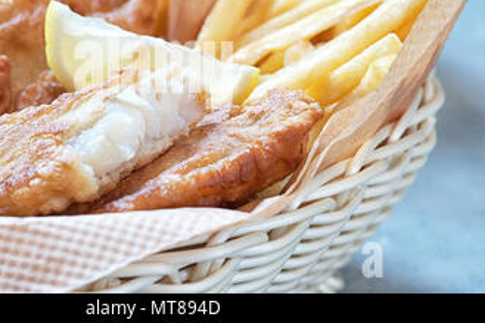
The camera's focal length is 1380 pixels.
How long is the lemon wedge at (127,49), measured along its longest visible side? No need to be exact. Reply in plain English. Looks like 8 cm.
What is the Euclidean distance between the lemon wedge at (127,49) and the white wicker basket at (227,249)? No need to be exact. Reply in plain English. About 9 cm.
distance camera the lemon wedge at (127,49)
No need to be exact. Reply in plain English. It's roughly 49 cm from the lens.
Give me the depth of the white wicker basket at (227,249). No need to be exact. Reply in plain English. The white wicker basket at (227,249) sits about 43 cm away.
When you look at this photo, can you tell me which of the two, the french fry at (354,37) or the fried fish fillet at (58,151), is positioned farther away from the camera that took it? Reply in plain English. I think the french fry.
